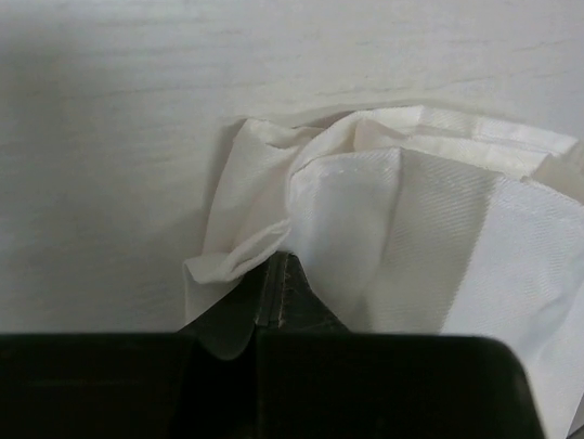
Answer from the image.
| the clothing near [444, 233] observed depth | 7.2 inches |
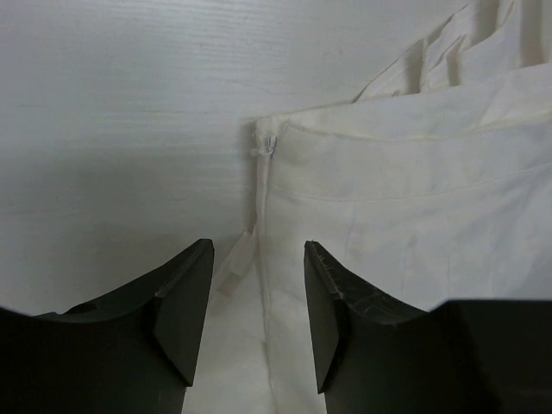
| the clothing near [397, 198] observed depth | 7.7 inches |
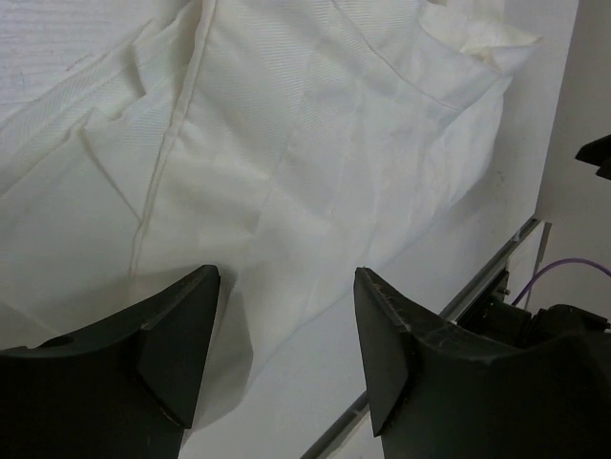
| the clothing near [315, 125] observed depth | 7.1 inches |
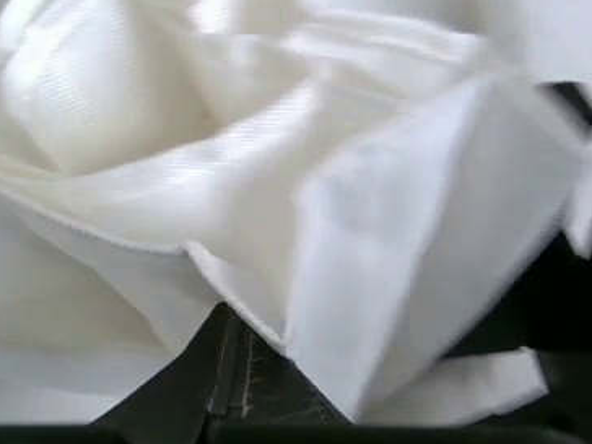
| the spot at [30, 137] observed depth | 6.9 inches |
